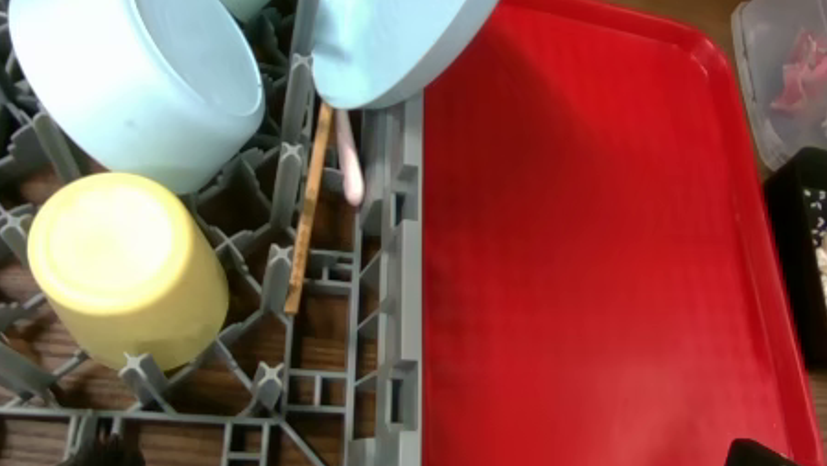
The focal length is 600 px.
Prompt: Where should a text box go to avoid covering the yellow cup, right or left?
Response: right

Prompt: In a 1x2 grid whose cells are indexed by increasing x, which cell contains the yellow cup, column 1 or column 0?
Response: column 0

